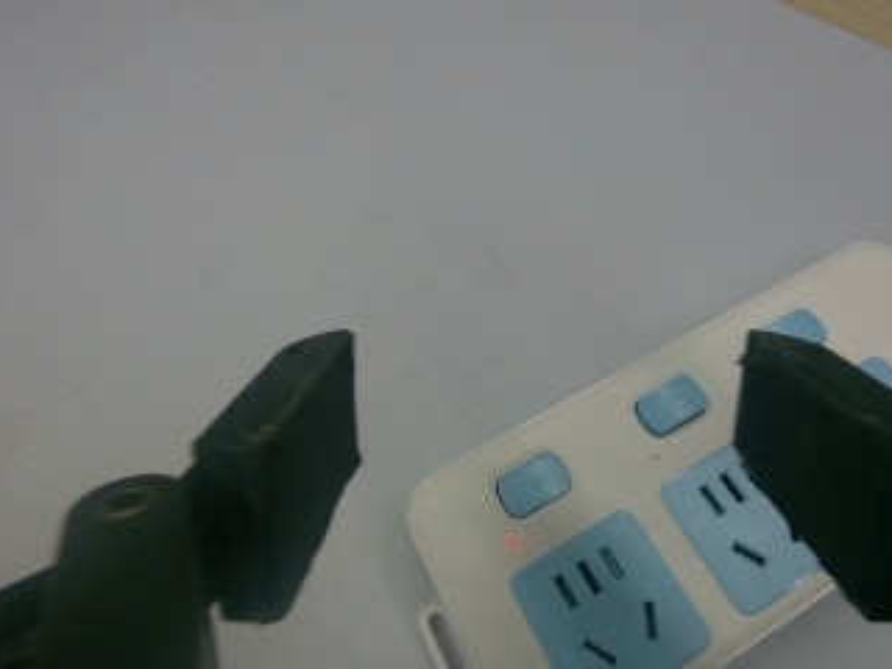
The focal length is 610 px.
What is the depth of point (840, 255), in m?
0.18
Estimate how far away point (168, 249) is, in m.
0.23
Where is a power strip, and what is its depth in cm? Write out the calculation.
Position in the image: (614, 556)
Opposite edges: (650, 354), (791, 614)
Size in pixels = √((791 − 650)² + (614 − 354)²) = 296 px
Physical size ≈ 6.9 cm
Depth = focal length × physical size / size in pixels = 610 × 6.9 / 296 = 14.2 cm
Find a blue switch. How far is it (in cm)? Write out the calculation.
Position in the image: (536, 483)
Opposite edges: (503, 501), (566, 470)
Size in pixels = √((566 − 503)² + (501 − 470)²) = 70 px
Physical size ≈ 1.7 cm
Depth = focal length × physical size / size in pixels = 610 × 1.7 / 70 = 14.8 cm
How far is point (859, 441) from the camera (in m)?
0.07
